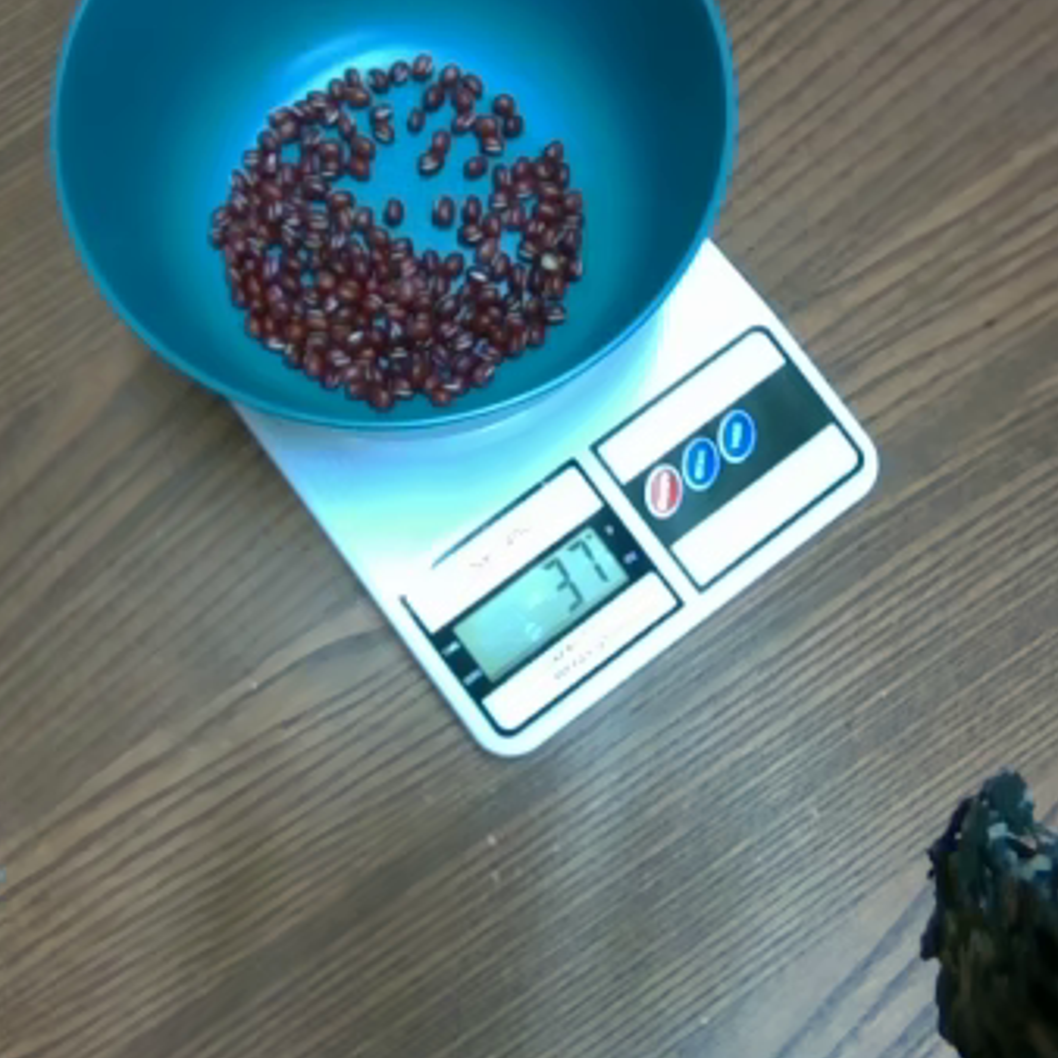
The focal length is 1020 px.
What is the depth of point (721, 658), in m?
0.318
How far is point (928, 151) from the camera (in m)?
0.351
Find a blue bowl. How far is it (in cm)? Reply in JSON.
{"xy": [217, 29], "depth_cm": 29.0}
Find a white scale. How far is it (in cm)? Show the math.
Position in the image: (552, 533)
Edge pixels: (371, 592), (766, 305)
Size in pixels = sqrt((766 - 371)^2 + (592 - 305)^2) = 488 px
True size ≈ 15.2 cm
Distance = focal length * true size / size in pixels = 1020 * 15.2 / 488 = 31.8 cm
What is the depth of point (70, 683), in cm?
32.3
